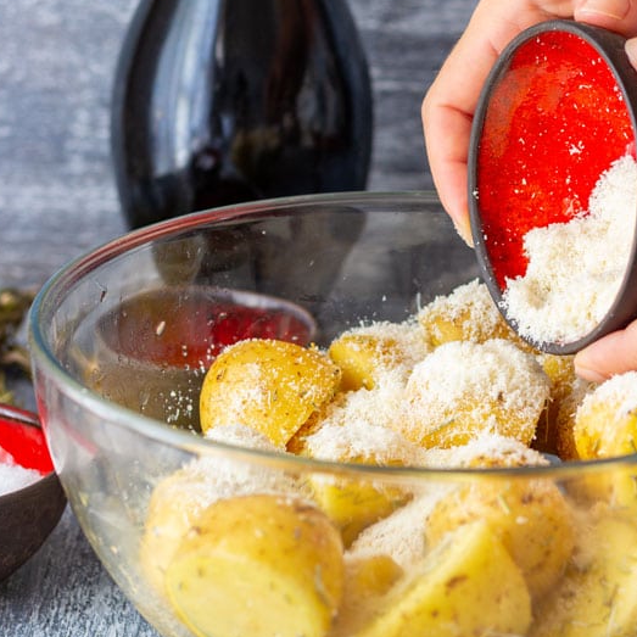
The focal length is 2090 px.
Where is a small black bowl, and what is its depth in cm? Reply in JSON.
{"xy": [581, 162], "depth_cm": 62.6}
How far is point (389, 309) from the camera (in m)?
0.705
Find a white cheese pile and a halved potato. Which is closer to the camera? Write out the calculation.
White cheese pile: at (576, 263), depth ≈ 59.8 cm
Halved potato: at (260, 581), depth ≈ 49.3 cm
Compare the depths: 49.3 < 59.8
Answer: halved potato
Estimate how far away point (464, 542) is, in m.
0.495
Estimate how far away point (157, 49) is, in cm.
78.7
